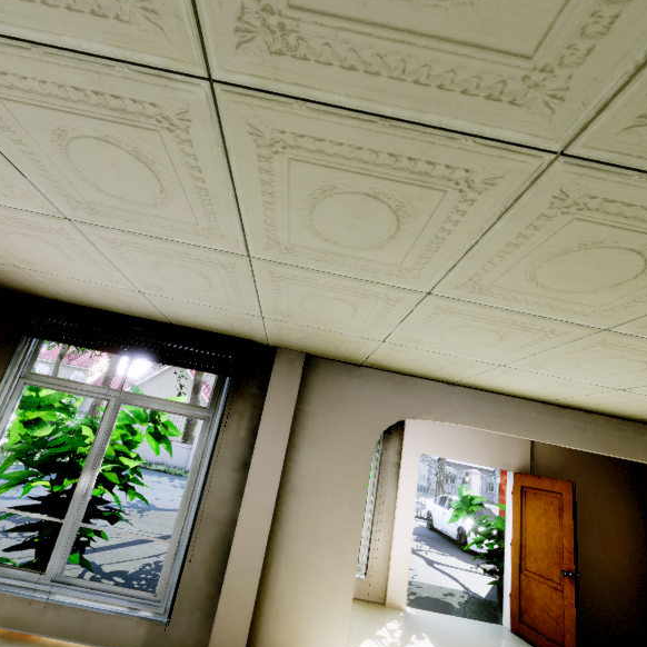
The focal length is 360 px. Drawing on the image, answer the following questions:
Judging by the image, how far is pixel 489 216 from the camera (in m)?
1.32

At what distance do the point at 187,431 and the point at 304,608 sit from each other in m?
15.2

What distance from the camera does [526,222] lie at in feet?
4.32

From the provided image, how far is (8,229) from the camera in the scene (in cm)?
218

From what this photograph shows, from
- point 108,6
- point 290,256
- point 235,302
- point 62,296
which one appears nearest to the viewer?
point 108,6

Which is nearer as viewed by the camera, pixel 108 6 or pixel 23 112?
pixel 108 6

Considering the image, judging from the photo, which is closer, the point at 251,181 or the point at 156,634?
the point at 251,181

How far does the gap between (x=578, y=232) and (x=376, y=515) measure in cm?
508

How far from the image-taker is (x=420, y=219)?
1.40m

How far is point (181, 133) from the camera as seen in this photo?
1204 millimetres

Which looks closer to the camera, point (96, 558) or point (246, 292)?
point (246, 292)

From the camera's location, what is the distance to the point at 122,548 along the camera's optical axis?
5888mm

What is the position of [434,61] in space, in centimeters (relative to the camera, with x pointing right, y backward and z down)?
(26, -86, -61)

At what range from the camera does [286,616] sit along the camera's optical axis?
9.94 feet

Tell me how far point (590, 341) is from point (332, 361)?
87.6 inches

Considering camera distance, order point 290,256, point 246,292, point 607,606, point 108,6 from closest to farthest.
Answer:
point 108,6
point 290,256
point 246,292
point 607,606

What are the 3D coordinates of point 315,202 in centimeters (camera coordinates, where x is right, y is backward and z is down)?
(-4, -142, -47)

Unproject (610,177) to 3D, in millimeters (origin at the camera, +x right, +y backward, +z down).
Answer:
(840, -1074, -427)

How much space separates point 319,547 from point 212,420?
1.55 m

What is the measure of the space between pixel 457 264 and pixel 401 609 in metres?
5.35

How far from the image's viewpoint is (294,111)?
105 cm

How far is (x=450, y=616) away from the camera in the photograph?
4983 mm

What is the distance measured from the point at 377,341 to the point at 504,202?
71.0 inches
